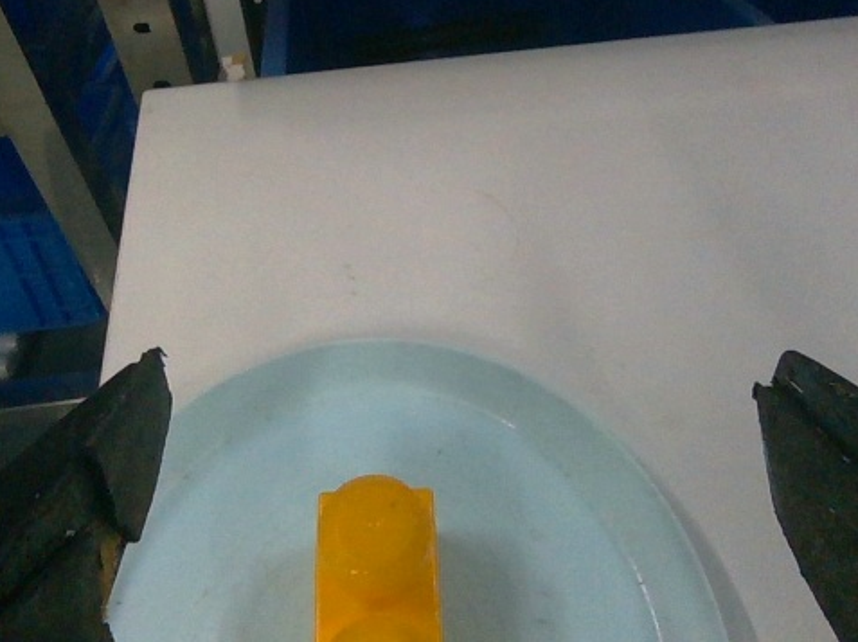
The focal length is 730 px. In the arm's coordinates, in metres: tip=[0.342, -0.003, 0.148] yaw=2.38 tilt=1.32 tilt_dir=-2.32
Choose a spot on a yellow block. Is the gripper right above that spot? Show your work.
Yellow block: pixel (373, 561)
Going straight down, the gripper lands at: (456, 615)
Offset right in the picture: about -0.019 m
Offset up in the picture: about 0.008 m
Picture right, in the arm's axes = (cos(yaw), sin(yaw)) = (cos(2.38), sin(2.38)) = (-0.724, 0.690)
Picture up, in the arm's axes = (-sin(yaw), cos(yaw)) = (-0.690, -0.724)
Move = offset right * picture right + offset up * picture up = -0.019 * (-0.724, 0.690) + 0.008 * (-0.690, -0.724) = (0.008, -0.019) m
New position = tip + move = (0.342, -0.003) + (0.008, -0.019) = (0.350, -0.022) m
Distance to move = sqrt(0.008^2 + (-0.019)^2) = 0.021 m
Lined up (within 0.02 m)? 0.021 >= 0.02, so no
